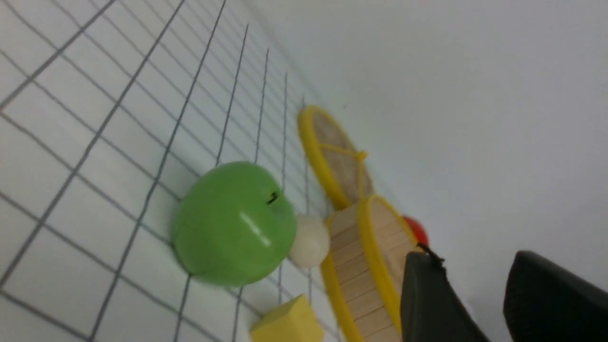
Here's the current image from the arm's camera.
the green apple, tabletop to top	6.9 cm
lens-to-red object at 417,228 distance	64.1 cm
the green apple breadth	7.9 cm
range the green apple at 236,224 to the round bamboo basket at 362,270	21.6 cm
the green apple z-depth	25.6 cm
